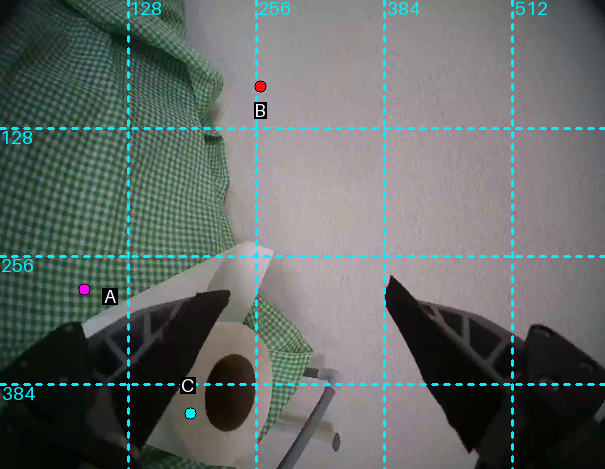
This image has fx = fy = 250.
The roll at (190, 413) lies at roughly 118 mm from the camera.
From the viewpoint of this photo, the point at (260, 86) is 316 mm away.
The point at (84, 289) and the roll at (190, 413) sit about 111 mm from each other.
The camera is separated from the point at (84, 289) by 150 mm.
